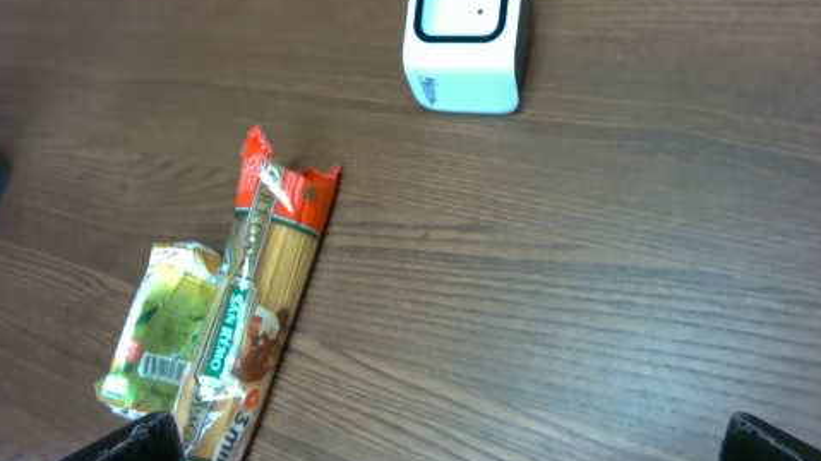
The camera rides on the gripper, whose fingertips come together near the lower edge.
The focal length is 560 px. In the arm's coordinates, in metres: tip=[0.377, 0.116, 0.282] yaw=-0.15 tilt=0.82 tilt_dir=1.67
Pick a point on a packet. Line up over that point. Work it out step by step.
Packet: pixel (283, 197)
Going straight down, the gripper lands at: (564, 447)
Offset right in the picture ≈ -0.197 m
Offset up in the picture ≈ 0.179 m
Picture right, in the arm's axes = (cos(yaw), sin(yaw)) = (cos(-0.15), sin(-0.15)) = (0.989, -0.149)
Picture up, in the arm's axes = (-sin(yaw), cos(yaw)) = (0.149, 0.989)
Move = offset right × picture right + offset up × picture up = -0.197 × (0.989, -0.149) + 0.179 × (0.149, 0.989) = (-0.168, 0.206) m
Goal = tip + move = (0.377, 0.116) + (-0.168, 0.206) = (0.209, 0.322) m
Length of the move = √((-0.168)² + 0.206²) = 0.266 m
Lined up before the move (within 0.02 m)? 0.266 ≥ 0.02, so no
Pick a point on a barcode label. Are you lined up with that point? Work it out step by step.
Barcode label: pixel (165, 369)
Going straight down, the gripper lands at: (564, 447)
Offset right in the picture ≈ -0.290 m
Offset up in the picture ≈ 0.053 m
Picture right, in the arm's axes = (cos(yaw), sin(yaw)) = (cos(-0.15), sin(-0.15)) = (0.989, -0.149)
Picture up, in the arm's axes = (-sin(yaw), cos(yaw)) = (0.149, 0.989)
Move = offset right × picture right + offset up × picture up = -0.290 × (0.989, -0.149) + 0.053 × (0.149, 0.989) = (-0.279, 0.096) m
Goal = tip + move = (0.377, 0.116) + (-0.279, 0.096) = (0.098, 0.212) m
Length of the move = √((-0.279)² + 0.096²) = 0.295 m
Lined up (within 0.02 m)? 0.295 ≥ 0.02, so no
